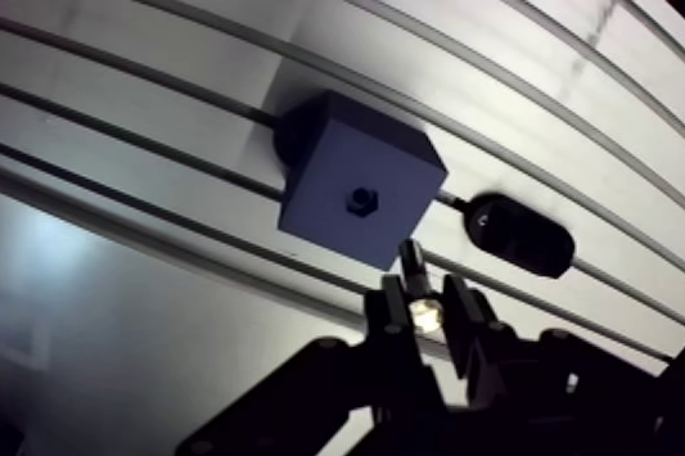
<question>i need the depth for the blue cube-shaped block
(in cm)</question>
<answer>26.5 centimetres</answer>
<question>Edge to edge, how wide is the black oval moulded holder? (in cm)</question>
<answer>4.5 centimetres</answer>
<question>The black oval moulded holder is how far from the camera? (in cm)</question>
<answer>35.8 centimetres</answer>
